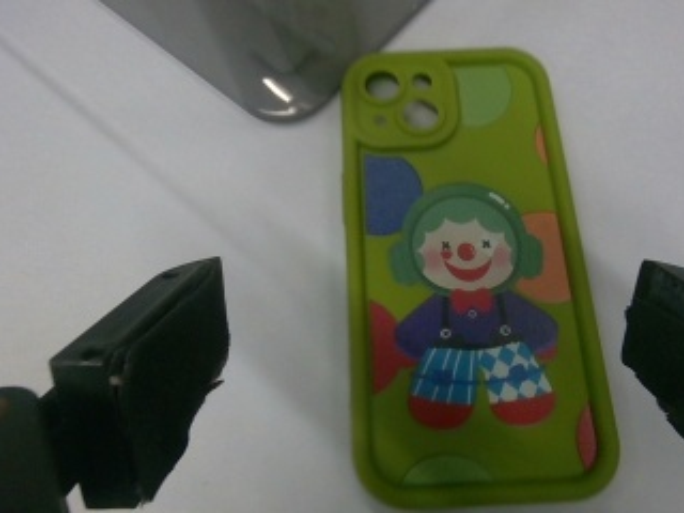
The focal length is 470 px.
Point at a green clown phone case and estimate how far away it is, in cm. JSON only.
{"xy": [484, 415], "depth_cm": 13.4}
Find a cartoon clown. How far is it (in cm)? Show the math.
Position in the image: (477, 336)
Endpoints: (468, 184), (479, 393)
Size in pixels = sqrt((479 - 468)**2 + (393 - 184)**2) = 209 px
True size ~ 6.7 cm
Depth = focal length * true size / size in pixels = 470 * 6.7 / 209 = 15.1 cm
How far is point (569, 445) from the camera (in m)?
0.131
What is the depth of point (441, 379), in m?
0.137
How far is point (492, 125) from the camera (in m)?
0.163
